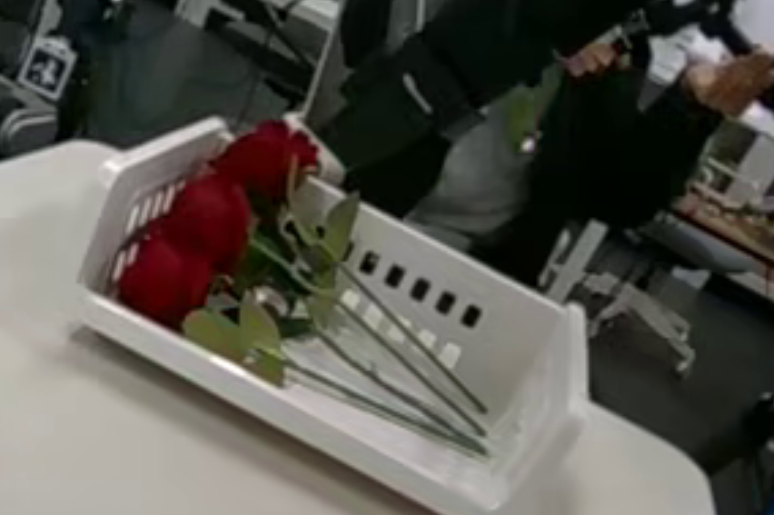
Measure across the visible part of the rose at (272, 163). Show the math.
Physical size ≈ 5.4 cm
Opposite edges: (246, 135), (290, 183)
Size in pixels = √((290 − 246)² + (183 − 135)²) = 65 px
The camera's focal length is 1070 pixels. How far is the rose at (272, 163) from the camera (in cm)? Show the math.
Distance = focal length × physical size ÷ size in pixels = 1070 × 5.4 ÷ 65 = 88.9 cm
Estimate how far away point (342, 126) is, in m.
0.61
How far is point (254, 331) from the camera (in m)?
0.80
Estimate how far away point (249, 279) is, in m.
0.86
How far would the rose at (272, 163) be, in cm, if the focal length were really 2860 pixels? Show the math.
Distance = focal length × physical size ÷ size in pixels = 2860 × 5.4 ÷ 65 = 237.6 cm
